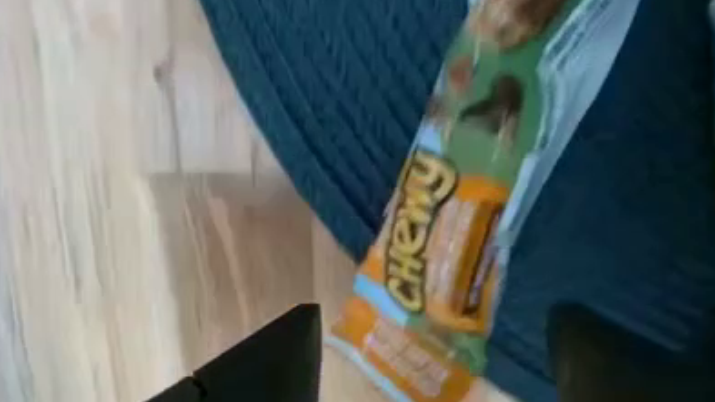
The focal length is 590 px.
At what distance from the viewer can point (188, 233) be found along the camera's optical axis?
0.150 m

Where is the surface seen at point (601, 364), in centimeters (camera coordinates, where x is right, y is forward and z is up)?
(3.5, 8.2, -2.3)

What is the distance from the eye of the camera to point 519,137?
11.6 centimetres

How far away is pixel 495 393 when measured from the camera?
146mm

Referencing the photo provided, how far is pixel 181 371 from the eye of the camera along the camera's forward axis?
15.4 cm

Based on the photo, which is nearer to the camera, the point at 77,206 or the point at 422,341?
the point at 422,341

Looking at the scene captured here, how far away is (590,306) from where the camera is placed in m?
0.139

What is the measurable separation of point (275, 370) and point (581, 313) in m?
0.053

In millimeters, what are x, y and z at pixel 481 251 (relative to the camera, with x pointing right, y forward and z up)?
(25, 118, -10)

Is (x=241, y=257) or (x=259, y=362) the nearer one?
(x=259, y=362)

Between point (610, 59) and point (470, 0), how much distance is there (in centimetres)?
3.4

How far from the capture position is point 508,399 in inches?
5.75

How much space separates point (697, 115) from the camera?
132 mm

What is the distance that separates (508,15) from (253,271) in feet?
0.278

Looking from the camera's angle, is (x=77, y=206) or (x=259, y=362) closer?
(x=259, y=362)

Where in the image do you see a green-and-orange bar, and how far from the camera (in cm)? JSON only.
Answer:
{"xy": [464, 213], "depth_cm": 11.7}

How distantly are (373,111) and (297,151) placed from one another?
0.021 metres

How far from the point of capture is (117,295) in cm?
15.3
